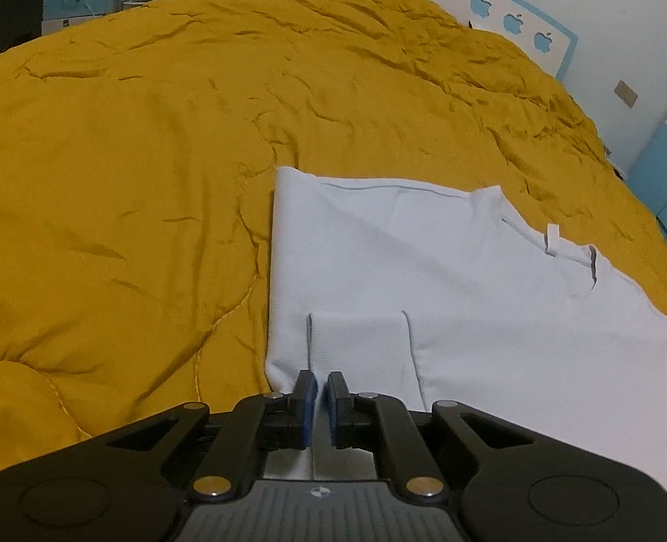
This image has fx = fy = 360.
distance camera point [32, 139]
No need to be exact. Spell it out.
Twenty centimetres
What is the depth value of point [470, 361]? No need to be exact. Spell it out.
Eighteen centimetres
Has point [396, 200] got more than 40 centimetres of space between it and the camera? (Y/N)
N
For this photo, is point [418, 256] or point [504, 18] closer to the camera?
Point [418, 256]
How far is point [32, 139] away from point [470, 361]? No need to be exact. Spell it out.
Thirty-five centimetres
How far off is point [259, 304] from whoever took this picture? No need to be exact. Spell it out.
Eighteen centimetres
